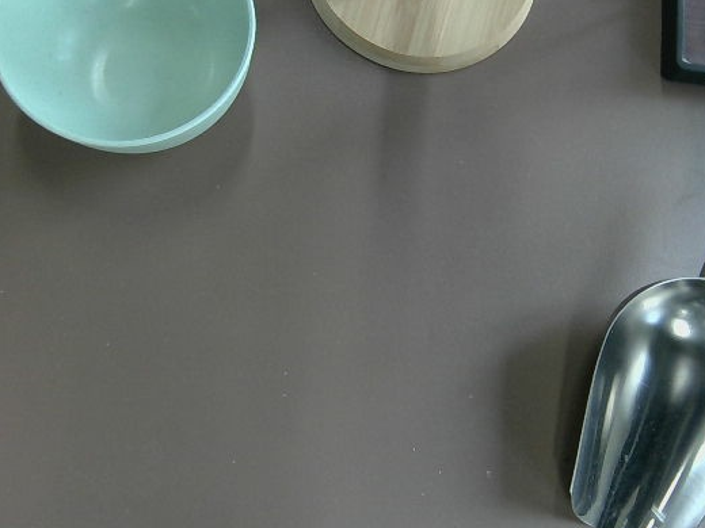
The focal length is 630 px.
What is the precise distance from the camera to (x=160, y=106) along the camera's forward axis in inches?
14.43

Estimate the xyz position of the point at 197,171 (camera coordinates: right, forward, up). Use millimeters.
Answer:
(-91, 372, 55)

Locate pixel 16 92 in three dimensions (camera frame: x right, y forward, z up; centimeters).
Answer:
(-16.8, 31.8, 8.6)

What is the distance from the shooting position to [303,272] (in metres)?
0.36

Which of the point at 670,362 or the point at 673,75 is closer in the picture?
the point at 670,362

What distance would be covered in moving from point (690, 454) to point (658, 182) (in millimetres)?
162

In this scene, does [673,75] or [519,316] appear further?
[673,75]

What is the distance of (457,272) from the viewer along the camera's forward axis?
36.9 centimetres

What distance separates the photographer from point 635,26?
0.40 m

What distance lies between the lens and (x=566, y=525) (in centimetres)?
34.7

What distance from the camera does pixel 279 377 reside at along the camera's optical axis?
354 mm

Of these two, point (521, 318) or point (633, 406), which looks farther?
point (521, 318)

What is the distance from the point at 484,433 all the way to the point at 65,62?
31.6 cm

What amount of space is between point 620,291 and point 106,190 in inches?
12.16

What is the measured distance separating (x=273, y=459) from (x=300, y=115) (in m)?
0.20

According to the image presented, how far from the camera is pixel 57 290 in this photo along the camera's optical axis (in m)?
0.36

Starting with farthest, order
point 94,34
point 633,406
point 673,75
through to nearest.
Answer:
point 673,75 > point 94,34 > point 633,406

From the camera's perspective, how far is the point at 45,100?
33.4cm

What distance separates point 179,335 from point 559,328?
0.718 feet

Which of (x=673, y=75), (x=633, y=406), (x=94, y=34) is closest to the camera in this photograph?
(x=633, y=406)

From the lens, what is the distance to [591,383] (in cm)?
36.1

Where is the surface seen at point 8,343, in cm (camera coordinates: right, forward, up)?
(-18.9, 35.1, -4.4)

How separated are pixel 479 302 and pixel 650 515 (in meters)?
0.14
